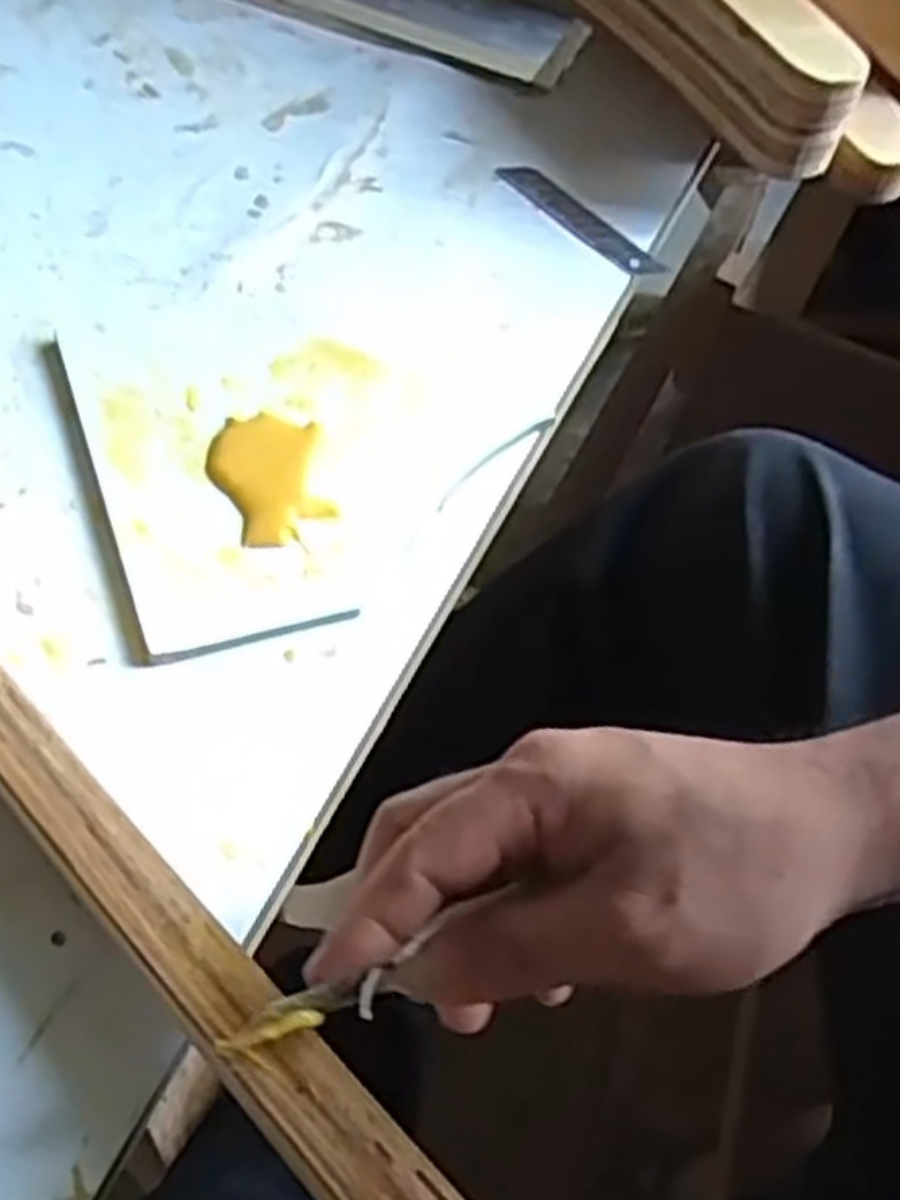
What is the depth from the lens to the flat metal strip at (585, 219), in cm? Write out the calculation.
Opposite edges: (506, 166), (648, 273)
Physical span across the line of sight ≈ 8.9 cm
Span in pixels = √((648 - 506)² + (273 - 166)²) = 178 px
Focal length ≈ 1150 px
Depth = focal length · physical span / span in pixels = 1150 · 8.9 / 178 = 57.5 cm
